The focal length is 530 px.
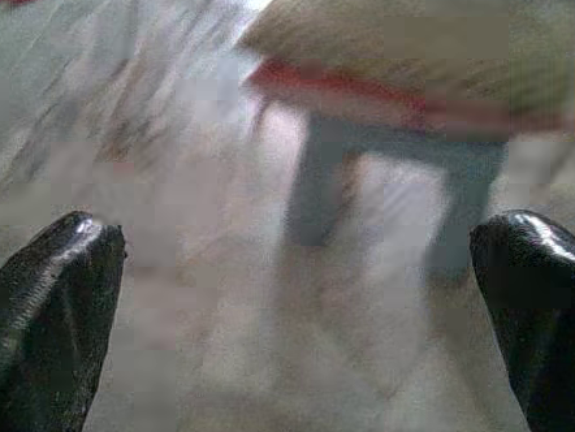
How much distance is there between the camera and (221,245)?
3.156ft

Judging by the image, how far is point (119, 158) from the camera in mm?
1102

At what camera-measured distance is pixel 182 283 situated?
35.98 inches

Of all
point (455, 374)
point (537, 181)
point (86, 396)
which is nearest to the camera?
point (86, 396)

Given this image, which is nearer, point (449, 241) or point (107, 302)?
point (107, 302)

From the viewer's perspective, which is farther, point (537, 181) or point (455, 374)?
point (537, 181)

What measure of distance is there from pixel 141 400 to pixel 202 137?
1.854ft

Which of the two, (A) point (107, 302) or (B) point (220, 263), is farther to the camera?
(B) point (220, 263)

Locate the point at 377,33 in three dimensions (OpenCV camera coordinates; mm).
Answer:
(117, -238, 686)

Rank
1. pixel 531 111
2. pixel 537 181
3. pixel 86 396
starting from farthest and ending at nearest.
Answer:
pixel 537 181, pixel 531 111, pixel 86 396

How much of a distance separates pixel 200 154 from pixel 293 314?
1.366ft

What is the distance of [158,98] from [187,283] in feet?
1.696

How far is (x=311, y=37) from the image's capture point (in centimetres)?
69.0

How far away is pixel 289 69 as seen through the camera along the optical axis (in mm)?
710

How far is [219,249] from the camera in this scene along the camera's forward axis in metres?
0.958

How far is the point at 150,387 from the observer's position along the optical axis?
813mm

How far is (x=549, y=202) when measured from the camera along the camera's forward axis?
1029 millimetres

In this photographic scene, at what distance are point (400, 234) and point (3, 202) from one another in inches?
30.38

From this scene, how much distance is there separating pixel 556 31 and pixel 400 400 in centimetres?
56.0

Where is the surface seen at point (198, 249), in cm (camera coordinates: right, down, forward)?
(-16.1, 6.0, 95.8)

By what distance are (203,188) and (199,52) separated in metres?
0.471

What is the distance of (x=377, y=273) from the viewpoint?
0.931 meters

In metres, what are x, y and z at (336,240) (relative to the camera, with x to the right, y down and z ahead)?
(0.089, 0.043, 0.973)
